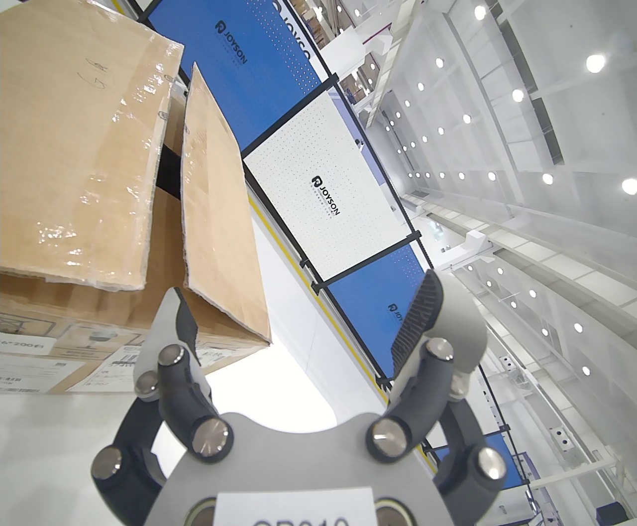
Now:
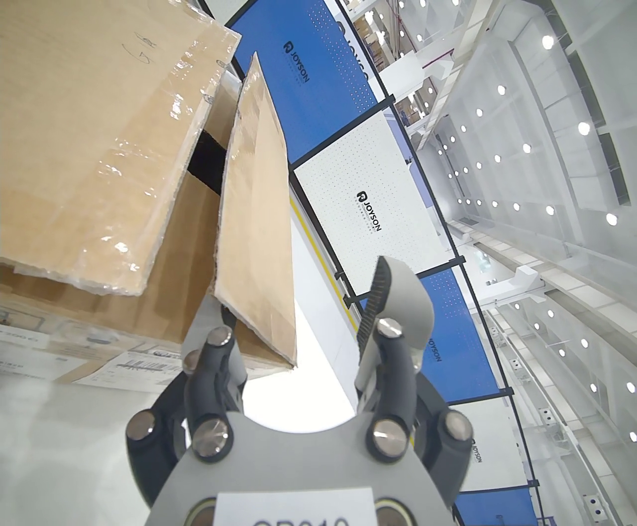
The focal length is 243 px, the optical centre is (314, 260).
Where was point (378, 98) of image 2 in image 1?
[321, 78]
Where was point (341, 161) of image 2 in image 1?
[292, 146]
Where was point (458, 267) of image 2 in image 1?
[415, 241]
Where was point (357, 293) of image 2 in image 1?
[324, 278]
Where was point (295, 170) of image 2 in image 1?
[245, 159]
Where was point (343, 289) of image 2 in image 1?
[310, 276]
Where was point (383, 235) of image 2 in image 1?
[342, 218]
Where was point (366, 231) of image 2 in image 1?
[325, 216]
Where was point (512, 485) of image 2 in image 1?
[485, 430]
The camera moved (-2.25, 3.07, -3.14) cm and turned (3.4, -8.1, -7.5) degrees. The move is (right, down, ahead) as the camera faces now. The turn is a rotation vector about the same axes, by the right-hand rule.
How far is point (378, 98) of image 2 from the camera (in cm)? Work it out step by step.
In image 1: (321, 78)
Lens distortion: too large to triangulate
Estimated depth ≈ 193.7 cm
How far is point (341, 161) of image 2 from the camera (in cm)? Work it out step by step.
In image 1: (292, 146)
Lens distortion: small
Without the rotation = (292, 146) rotated by (-3.4, 8.1, 7.5) degrees = (340, 163)
Parallax in y = 163 - 161 = 2 px, too small to triangulate
Estimated depth ≈ 225.5 cm
